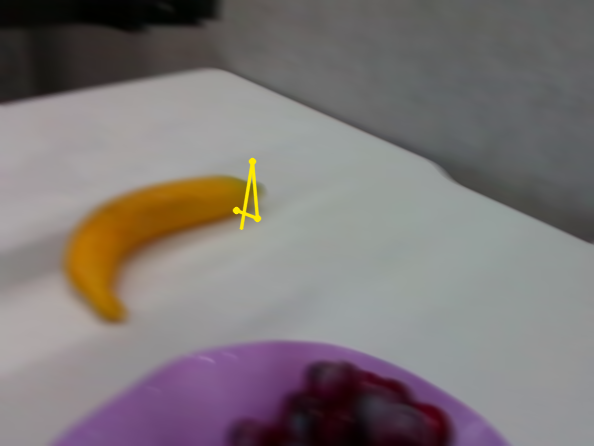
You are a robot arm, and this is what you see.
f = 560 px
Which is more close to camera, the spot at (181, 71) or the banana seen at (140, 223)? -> The banana seen at (140, 223).
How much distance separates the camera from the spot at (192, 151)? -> Approximately 23.7in.
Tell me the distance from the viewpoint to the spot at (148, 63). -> Approximately 39.5in.
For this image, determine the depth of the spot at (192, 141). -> Approximately 24.7in.
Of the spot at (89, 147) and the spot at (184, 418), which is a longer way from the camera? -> The spot at (89, 147).
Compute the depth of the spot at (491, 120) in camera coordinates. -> Approximately 23.0in.
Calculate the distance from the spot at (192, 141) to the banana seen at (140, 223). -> Approximately 8.9in.
